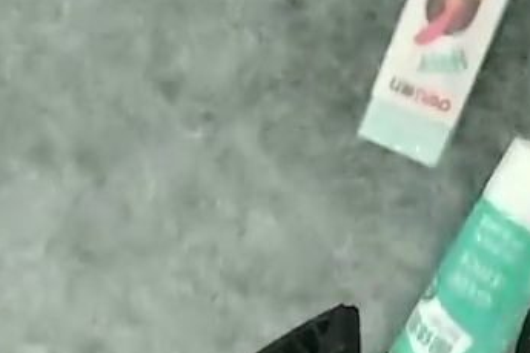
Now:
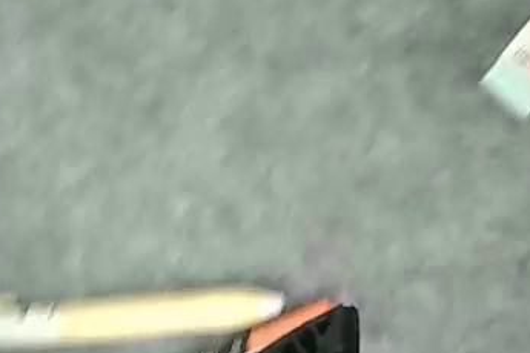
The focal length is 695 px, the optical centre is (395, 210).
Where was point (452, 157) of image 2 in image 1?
[349, 221]
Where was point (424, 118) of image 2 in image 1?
[299, 180]
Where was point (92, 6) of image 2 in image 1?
out of view
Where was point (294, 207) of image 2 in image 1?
[171, 328]
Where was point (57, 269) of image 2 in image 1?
out of view
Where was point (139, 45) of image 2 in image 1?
out of view
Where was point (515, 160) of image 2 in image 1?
[432, 207]
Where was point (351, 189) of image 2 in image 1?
[234, 290]
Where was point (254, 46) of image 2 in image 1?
[52, 138]
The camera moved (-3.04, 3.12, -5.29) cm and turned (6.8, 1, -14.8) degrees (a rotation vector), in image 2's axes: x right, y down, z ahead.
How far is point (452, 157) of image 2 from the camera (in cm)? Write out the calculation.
In image 1: (349, 221)
Lens distortion: small
With the camera's turn undone = (349, 221) rotated by (-6.8, -1, 14.8) degrees = (325, 289)
Parallax in y = 289 - 157 = 132 px
Pixels from centre = 289 - 210 = 79 px
Depth = (focal length × move down - pixels from centre × move ahead) / parallax = (695 × 3.12 - 79 × (-5.29)) / 132 = (2168.4 - (-417.91)) / 132 = 2586.31 / 132 = 19.6 cm
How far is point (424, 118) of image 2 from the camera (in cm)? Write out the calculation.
In image 1: (299, 180)
Lens distortion: small
With the camera's turn undone = (299, 180) rotated by (-6.8, -1, 14.8) degrees = (287, 237)
Parallax in x = 287 - 424 = -137 px
Pixels from centre = 287 - 395 = -108 px
Depth = (focal length × move right - pixels from centre × move ahead) / parallax = (695 × (-3.04) - (-108) × (-5.29)) / (-137) = (-2112.8 - 571.32) / (-137) = -2684.12 / (-137) = 19.6 cm
